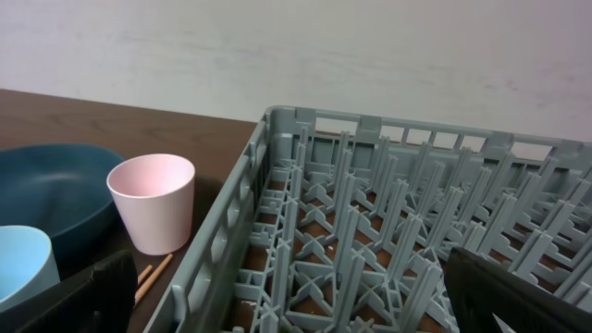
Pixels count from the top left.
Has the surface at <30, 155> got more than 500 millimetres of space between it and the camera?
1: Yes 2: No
2
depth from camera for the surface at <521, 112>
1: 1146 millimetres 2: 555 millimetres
2
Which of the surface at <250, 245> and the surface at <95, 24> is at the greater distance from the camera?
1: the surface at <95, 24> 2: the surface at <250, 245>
1
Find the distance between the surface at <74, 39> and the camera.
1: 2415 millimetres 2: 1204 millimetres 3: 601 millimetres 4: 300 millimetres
3
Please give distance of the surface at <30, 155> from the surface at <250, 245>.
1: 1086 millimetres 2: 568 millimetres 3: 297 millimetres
3
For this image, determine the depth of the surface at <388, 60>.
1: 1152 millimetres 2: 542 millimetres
2
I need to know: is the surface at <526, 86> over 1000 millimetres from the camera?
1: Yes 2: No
2
